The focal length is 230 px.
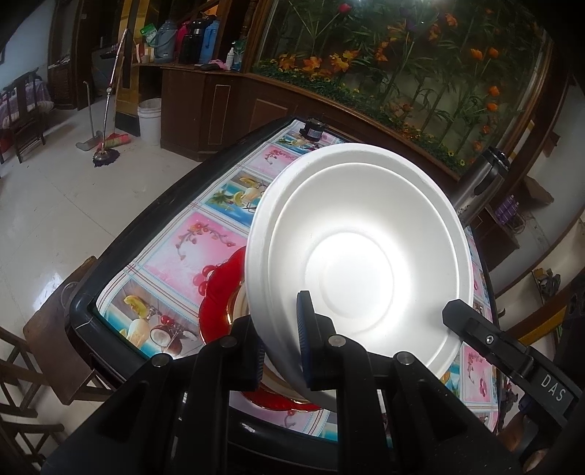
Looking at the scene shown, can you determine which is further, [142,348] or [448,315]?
[142,348]

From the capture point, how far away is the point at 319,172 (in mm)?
123

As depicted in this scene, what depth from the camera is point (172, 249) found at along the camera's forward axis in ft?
0.938

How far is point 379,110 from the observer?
1.131m

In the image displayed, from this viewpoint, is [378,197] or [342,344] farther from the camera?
[378,197]

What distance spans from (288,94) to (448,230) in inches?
54.93

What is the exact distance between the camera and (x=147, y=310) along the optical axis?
22.2cm

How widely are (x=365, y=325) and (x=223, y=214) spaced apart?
278 millimetres

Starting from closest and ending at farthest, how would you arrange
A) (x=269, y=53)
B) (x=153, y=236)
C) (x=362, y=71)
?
1. (x=153, y=236)
2. (x=362, y=71)
3. (x=269, y=53)

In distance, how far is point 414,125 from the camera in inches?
43.57

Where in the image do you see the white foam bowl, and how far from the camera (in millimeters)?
(360,255), 148 millimeters

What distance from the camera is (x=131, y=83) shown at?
4.253 feet

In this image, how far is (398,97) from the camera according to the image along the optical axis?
1.039m

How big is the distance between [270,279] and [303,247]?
0.043 meters

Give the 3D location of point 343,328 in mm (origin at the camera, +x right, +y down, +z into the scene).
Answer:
(40, 57, 132)

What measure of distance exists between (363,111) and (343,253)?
4.511 feet

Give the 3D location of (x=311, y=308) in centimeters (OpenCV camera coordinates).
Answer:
(1.4, 3.1, 9.7)

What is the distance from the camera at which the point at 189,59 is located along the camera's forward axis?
3.595ft
